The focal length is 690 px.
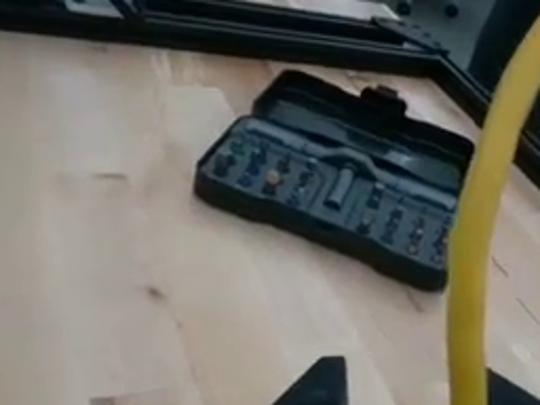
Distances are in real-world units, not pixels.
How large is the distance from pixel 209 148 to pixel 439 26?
318.2 centimetres

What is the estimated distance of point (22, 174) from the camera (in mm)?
379

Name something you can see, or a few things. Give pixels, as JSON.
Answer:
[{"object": "cord", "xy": [467, 336]}]

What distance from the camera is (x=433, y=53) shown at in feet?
2.128

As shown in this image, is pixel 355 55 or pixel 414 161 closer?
pixel 414 161

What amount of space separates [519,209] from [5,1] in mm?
386

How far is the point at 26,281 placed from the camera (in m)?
0.315

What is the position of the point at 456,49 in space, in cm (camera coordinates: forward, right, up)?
(317.3, 86.9, 70.5)

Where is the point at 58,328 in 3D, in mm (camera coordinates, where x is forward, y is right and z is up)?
(297, -89, -54)

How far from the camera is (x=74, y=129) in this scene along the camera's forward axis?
1.399 feet

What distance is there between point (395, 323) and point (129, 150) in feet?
0.620

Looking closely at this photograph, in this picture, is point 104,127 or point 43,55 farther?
point 43,55

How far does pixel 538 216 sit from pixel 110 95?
30.9 centimetres

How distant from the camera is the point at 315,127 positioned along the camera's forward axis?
0.500 metres

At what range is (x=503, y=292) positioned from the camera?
1.295 ft

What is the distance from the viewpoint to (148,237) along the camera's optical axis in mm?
359

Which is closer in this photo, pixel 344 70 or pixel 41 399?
pixel 41 399

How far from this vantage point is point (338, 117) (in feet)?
1.710
